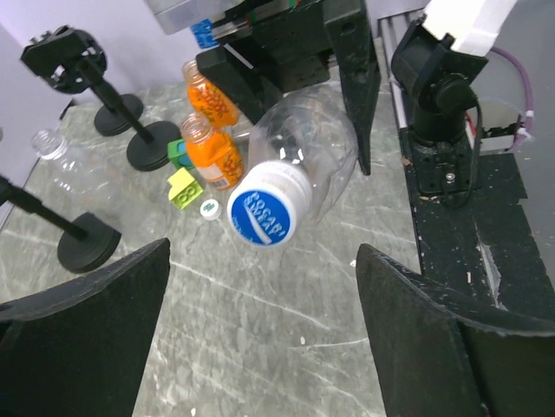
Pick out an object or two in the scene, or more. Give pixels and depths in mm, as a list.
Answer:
- blue-and-white cap (269, 215): 130 mm
- table (260, 356): 379 mm

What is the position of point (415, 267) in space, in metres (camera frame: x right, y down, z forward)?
(0.157, 0.063, 0.381)

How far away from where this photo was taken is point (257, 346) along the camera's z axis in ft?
1.267

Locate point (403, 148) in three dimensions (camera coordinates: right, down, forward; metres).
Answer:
(0.175, -0.086, 0.465)

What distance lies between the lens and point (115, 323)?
100mm

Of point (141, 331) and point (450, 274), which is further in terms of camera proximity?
point (450, 274)

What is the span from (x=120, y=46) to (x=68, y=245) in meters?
0.422

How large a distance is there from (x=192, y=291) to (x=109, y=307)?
363mm

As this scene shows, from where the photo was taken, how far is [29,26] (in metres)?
0.661

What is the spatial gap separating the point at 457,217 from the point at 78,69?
1.733 ft

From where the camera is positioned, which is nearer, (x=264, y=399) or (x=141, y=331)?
(x=141, y=331)

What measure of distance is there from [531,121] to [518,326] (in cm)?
47.4

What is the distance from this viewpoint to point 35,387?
2.66 inches

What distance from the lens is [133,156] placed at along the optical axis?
23.66 inches

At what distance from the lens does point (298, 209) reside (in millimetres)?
131

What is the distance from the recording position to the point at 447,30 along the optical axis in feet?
1.064

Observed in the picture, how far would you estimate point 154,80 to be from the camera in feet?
2.484

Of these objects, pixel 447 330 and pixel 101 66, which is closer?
pixel 447 330
